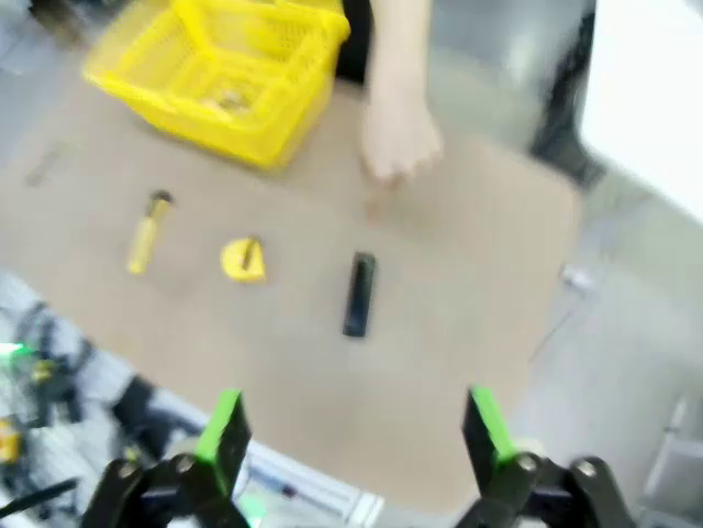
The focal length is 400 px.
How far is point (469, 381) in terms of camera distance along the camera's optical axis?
54.7cm

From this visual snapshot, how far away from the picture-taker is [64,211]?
61.9 centimetres

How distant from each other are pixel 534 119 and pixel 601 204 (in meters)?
0.515

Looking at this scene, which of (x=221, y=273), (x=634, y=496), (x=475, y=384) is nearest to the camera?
(x=475, y=384)

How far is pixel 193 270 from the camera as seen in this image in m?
0.587

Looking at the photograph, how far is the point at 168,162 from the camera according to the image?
0.634 metres

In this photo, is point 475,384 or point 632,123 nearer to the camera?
point 475,384

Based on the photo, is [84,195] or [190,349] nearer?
[190,349]

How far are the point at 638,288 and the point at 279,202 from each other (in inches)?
67.58

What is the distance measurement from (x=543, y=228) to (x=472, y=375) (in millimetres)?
263

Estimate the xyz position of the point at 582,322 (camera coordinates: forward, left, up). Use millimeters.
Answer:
(1506, -989, -210)

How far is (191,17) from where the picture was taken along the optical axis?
1.918 ft

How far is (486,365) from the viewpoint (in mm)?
551

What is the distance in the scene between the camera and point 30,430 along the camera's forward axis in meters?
0.638

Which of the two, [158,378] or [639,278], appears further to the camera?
[639,278]

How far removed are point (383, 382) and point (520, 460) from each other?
0.468 m

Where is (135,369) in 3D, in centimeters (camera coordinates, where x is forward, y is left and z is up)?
(55.3, 34.0, -15.0)

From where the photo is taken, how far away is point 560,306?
1.532 m

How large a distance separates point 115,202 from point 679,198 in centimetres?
110.5

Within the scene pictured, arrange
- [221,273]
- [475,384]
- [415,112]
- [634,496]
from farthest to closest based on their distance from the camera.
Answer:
[634,496] > [221,273] > [475,384] > [415,112]

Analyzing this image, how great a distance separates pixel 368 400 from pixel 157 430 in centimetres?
42.1

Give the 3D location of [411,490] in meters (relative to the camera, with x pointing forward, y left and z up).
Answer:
(0.515, -0.086, -0.312)

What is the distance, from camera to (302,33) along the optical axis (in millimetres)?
559
